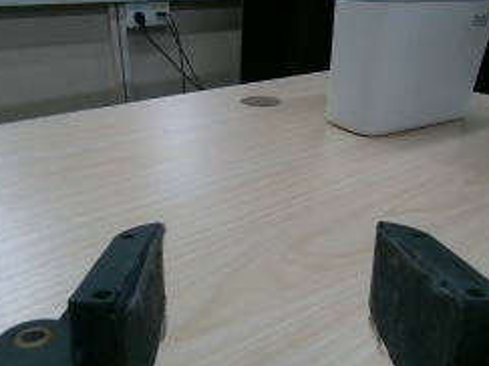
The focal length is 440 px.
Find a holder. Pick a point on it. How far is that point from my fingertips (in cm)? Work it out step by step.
Where the fingertips would meet: pixel (272, 252), depth ≈ 11.4 cm
Holder: pixel (411, 63), depth ≈ 36.7 cm
Forward = object depth − fingertip depth = 36.7 − 11.4 = 25.3 cm
Right of the fingertips ≈ 13.9 cm
Down from the fingertips ≈ -14.3 cm
Total distance = √(forward² + right² + down²) = √(25.3² + 13.9² + (-14.3)²) = 32.2 cm
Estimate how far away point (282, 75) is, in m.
1.586
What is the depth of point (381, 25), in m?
0.348
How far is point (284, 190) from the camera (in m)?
0.303
